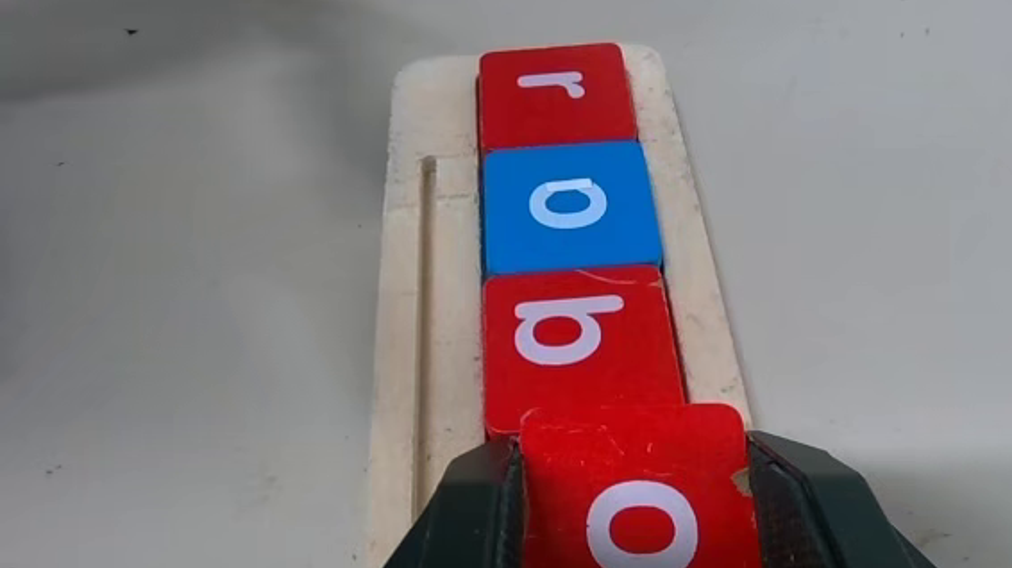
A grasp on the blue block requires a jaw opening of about 0.03 m.
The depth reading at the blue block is 0.13 m.
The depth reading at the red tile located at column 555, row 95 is 0.15 m.
